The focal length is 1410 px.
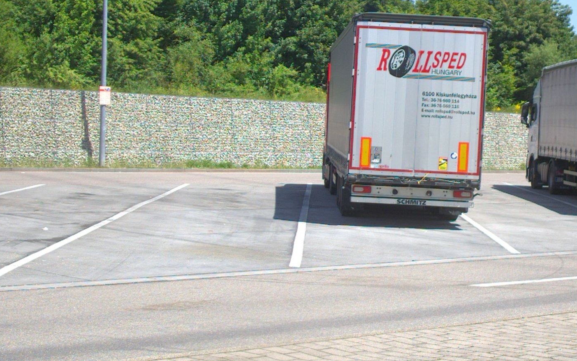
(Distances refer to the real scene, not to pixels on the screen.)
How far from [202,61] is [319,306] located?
41882 mm

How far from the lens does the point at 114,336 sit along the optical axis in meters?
11.4

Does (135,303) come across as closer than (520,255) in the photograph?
Yes

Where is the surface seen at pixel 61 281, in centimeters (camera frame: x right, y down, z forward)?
(-262, 116, 1636)

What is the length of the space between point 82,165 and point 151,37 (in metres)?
8.32

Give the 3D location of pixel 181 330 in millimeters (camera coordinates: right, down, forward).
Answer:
(-891, 1245, 11823)

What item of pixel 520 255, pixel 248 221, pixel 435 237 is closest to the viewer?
pixel 520 255

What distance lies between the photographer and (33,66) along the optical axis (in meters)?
49.8

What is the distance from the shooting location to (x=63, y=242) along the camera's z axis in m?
21.1

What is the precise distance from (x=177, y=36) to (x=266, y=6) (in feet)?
14.4

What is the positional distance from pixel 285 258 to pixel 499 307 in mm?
6595

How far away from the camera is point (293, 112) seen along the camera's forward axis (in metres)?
55.1

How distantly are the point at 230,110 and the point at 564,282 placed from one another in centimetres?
3630

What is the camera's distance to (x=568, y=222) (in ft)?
99.0

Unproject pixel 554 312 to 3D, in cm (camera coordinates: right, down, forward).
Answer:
(256, 126, 1349)

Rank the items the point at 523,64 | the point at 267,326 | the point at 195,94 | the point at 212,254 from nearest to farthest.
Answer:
the point at 267,326 → the point at 212,254 → the point at 195,94 → the point at 523,64

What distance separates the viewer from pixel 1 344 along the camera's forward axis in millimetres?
10941

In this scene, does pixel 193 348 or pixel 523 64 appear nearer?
pixel 193 348

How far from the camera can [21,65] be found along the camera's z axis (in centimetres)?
4878

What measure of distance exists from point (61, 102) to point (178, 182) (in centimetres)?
944

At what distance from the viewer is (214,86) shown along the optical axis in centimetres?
5611

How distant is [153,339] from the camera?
11198 millimetres
